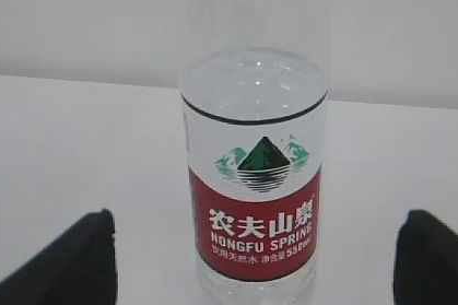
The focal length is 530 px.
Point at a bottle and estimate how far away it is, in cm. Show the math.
Pixel: (256, 43)
Opposite edges: (183, 97), (324, 102)
Size in the image = √((324 - 183)² + (102 - 97)²) = 141 px
True size ≈ 5.7 cm
Distance from the camera = focal length × true size / size in the image = 530 × 5.7 / 141 = 21.4 cm
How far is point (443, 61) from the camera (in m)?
0.445
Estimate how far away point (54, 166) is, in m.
0.388
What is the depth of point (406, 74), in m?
0.456
